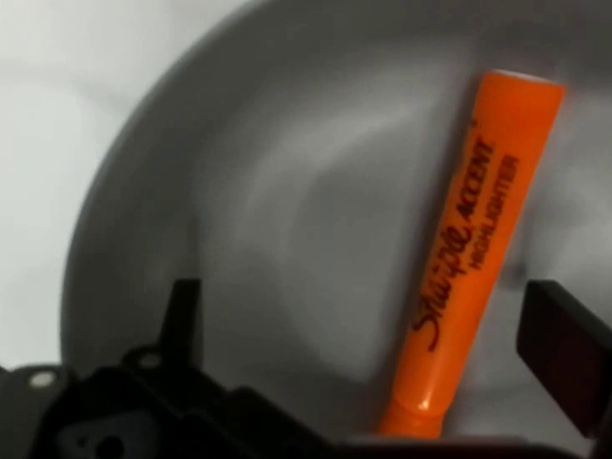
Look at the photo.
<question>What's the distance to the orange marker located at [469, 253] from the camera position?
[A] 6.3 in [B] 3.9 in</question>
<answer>[A]</answer>
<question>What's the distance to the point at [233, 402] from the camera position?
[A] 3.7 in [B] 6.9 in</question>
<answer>[A]</answer>
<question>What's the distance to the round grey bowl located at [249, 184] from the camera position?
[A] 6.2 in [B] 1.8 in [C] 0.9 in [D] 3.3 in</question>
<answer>[A]</answer>
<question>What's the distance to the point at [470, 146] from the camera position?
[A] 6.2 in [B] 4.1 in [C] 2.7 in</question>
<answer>[A]</answer>
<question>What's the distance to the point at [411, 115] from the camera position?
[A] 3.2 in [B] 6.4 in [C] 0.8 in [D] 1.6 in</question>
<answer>[B]</answer>
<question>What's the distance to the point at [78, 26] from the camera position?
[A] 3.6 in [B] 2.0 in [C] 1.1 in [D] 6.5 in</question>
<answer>[D]</answer>
